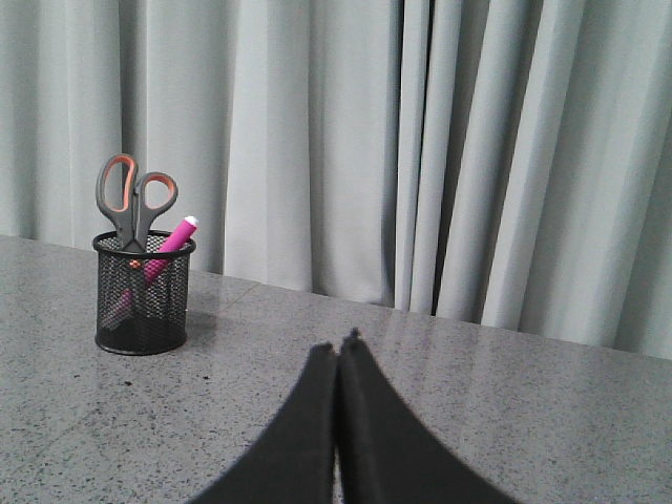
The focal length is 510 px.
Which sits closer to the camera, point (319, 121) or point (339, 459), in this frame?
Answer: Point (339, 459).
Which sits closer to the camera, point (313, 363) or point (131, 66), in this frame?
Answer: Point (313, 363).
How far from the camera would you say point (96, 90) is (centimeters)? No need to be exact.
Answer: About 69 cm.
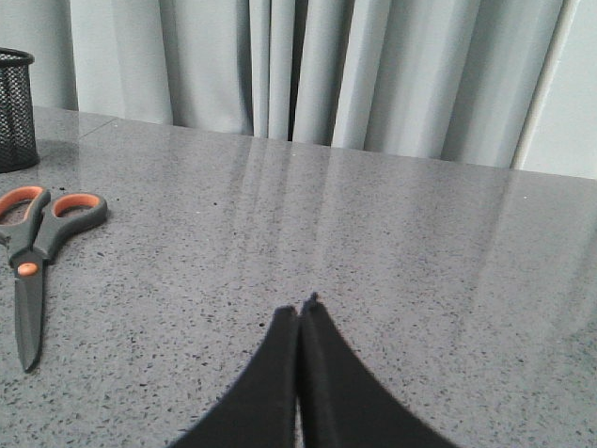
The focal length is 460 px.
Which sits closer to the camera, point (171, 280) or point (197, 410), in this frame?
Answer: Point (197, 410).
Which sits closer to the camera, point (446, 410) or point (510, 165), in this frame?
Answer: Point (446, 410).
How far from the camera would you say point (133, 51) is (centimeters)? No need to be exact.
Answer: About 61 cm.
